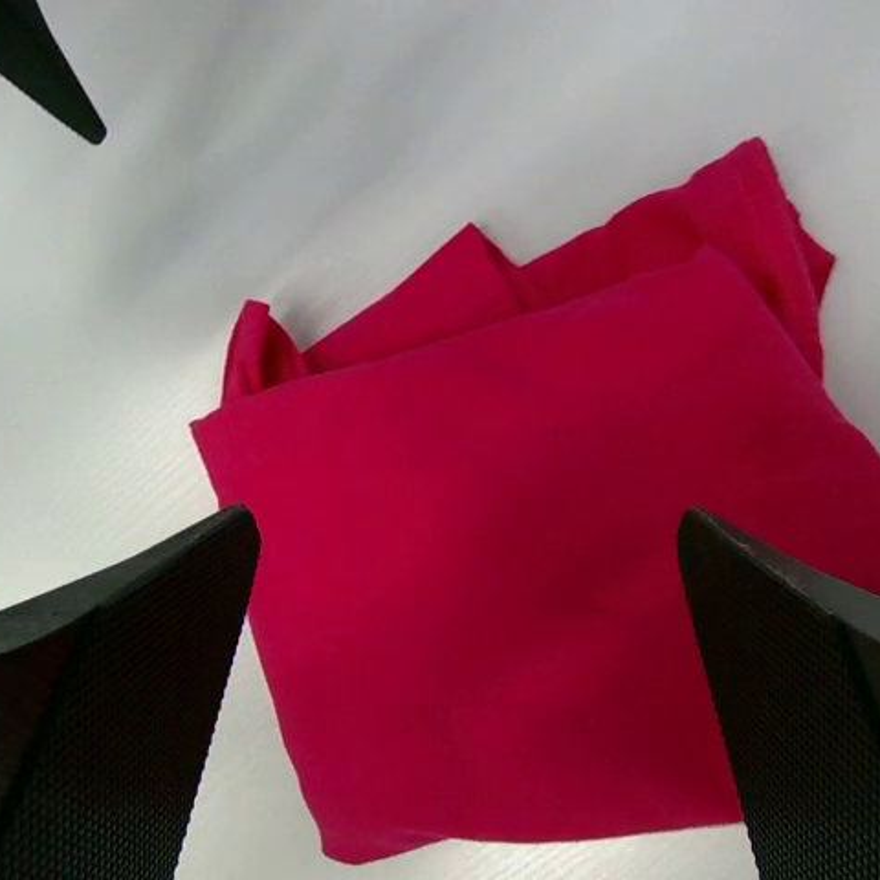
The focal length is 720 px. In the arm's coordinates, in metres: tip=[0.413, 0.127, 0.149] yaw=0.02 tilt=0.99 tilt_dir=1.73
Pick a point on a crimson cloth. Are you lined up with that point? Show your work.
Crimson cloth: pixel (470, 475)
Spot straight below the gripper: (527, 520)
Gap right in the picture ≈ -0.020 m
Gap up in the picture ≈ 0.015 m
Picture right, in the arm's axes = (cos(yaw), sin(yaw)) = (cos(0.02), sin(0.02)) = (1.000, 0.020)
Picture up, in the arm's axes = (-sin(yaw), cos(yaw)) = (-0.020, 1.000)
Move = gap right * picture right + gap up * picture up = -0.020 * (1.000, 0.020) + 0.015 * (-0.020, 1.000) = (-0.020, 0.015) m
Target = tip + move = (0.413, 0.127) + (-0.020, 0.015) = (0.393, 0.142) m
Distance to move = sqrt((-0.020)^2 + 0.015^2) = 0.025 m
Lined up (within 0.02 m)? 0.025 >= 0.02, so no
